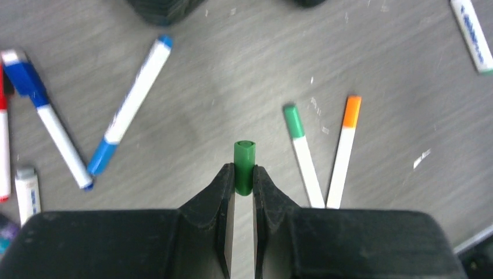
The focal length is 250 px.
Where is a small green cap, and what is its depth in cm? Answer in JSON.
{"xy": [292, 114], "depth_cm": 22.7}
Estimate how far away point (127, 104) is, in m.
0.19
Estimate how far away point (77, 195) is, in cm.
21.0
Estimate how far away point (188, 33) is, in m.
0.20
